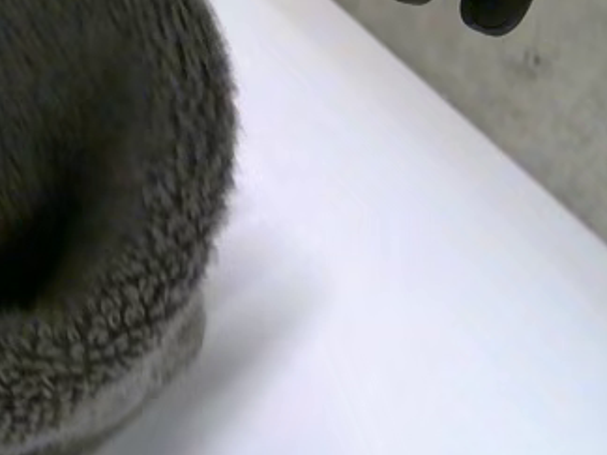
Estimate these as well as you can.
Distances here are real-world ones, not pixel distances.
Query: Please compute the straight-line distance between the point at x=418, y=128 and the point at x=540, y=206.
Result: 0.129 m
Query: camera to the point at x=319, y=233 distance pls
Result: 0.353 m
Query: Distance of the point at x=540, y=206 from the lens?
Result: 0.630 m
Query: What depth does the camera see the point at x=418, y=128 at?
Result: 0.579 m
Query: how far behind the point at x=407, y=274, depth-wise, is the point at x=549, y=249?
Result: 0.179 m
